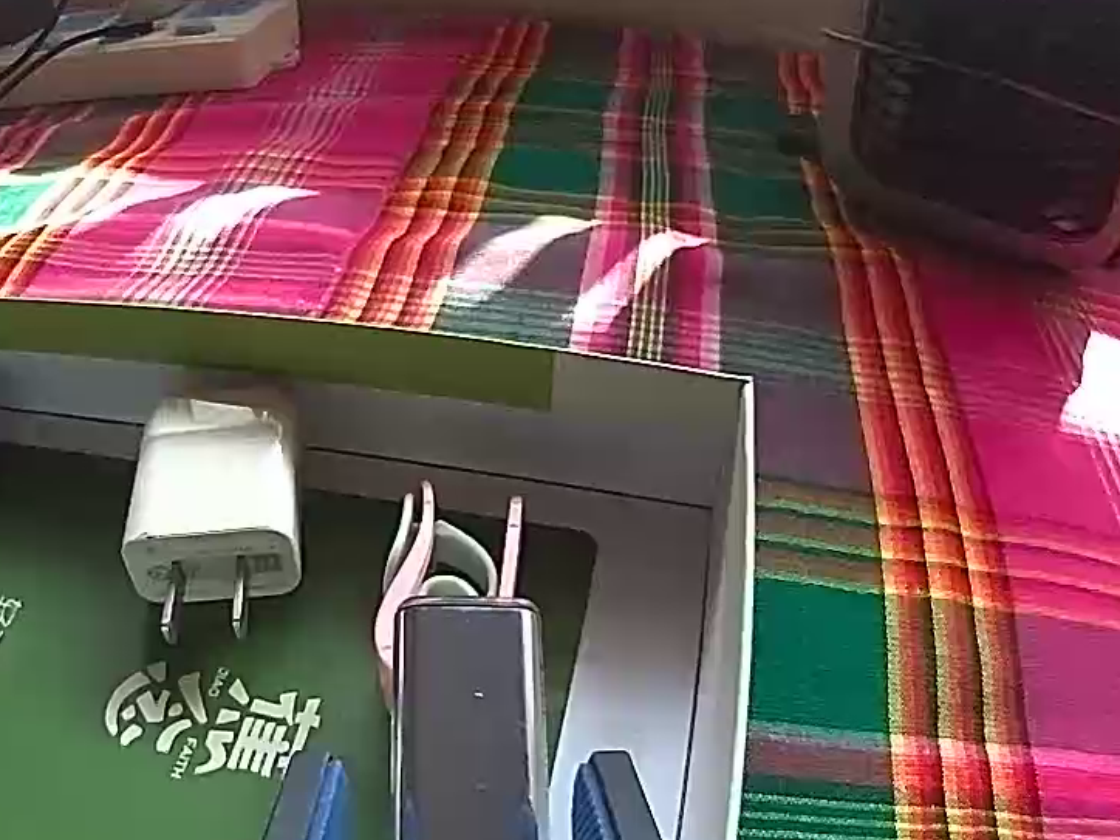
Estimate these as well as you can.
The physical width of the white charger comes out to 0.032 m.
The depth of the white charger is 0.169 m.
